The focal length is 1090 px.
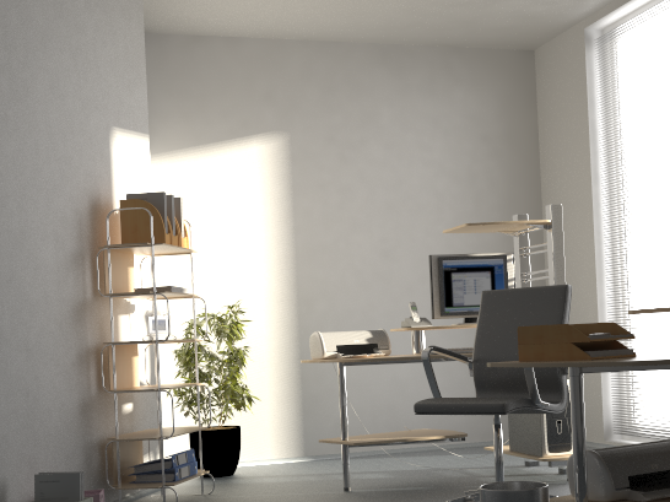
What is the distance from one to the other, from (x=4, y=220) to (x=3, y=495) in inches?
47.7

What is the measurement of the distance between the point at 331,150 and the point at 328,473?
238cm

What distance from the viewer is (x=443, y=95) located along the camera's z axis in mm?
8168

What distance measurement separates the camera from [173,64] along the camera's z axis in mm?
7678

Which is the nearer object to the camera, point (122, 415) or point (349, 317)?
point (122, 415)

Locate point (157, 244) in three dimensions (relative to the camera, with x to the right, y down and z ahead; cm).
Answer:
(-91, -3, 571)

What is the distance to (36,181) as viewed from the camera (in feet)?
17.4

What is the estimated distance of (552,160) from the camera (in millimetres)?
8115

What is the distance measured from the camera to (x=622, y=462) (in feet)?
11.0

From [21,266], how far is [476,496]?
91.7 inches

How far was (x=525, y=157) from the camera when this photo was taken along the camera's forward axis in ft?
27.2

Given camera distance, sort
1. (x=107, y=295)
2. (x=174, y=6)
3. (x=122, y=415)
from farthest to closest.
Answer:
1. (x=174, y=6)
2. (x=122, y=415)
3. (x=107, y=295)

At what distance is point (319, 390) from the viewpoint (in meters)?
7.72

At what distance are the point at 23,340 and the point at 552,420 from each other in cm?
278

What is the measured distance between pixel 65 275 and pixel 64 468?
3.12 feet

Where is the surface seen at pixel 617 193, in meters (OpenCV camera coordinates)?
(1.91, -0.39, 7.30)

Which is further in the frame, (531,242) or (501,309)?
(531,242)

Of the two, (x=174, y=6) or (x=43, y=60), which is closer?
(x=43, y=60)

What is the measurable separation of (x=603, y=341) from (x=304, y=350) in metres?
4.34

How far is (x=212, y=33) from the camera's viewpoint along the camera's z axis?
7716mm

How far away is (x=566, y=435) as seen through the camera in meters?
5.88

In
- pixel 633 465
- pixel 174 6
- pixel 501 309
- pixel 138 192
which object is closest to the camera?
pixel 633 465

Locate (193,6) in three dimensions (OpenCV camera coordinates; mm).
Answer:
(-888, -1537, 7110)
